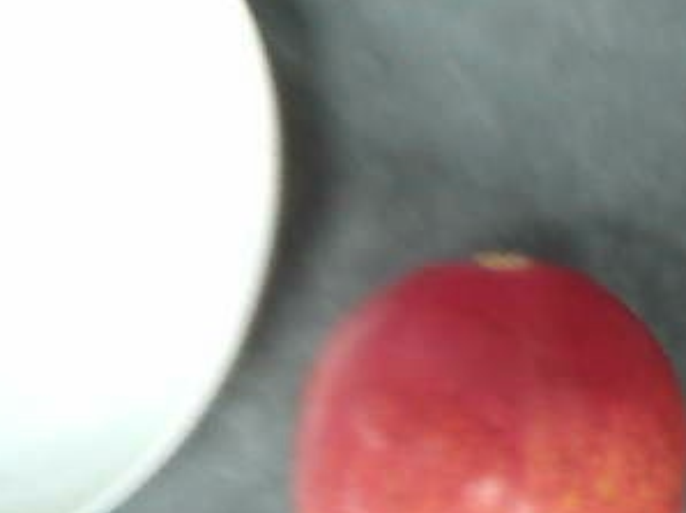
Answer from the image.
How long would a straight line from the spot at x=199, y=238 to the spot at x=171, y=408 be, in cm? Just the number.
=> 4.7
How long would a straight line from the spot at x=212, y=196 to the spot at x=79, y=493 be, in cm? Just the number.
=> 8.5
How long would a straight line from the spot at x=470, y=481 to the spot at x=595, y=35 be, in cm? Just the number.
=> 13.0
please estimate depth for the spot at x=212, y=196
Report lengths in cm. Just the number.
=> 28.2
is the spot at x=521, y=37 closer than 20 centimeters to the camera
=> no
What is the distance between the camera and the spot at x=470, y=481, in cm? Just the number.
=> 17.7
